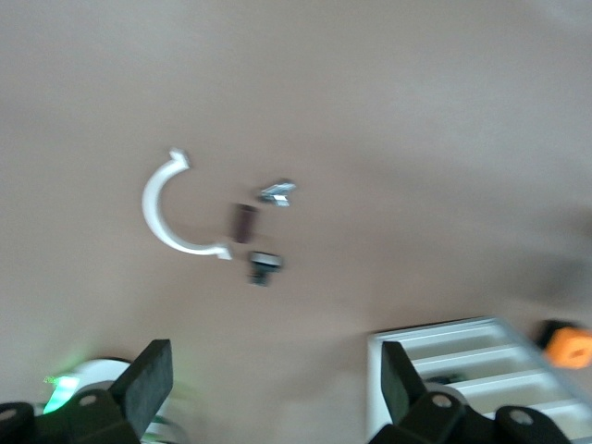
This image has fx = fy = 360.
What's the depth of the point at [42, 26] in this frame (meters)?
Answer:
roughly 0.484 meters
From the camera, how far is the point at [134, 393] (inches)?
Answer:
roughly 4.6 inches
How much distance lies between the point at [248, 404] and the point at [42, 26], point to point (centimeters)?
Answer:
roughly 77.0 centimeters
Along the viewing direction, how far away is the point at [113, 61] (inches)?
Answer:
roughly 20.0 inches
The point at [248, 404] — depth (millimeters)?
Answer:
roughly 788 millimeters
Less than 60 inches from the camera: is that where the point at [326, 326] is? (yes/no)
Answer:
yes
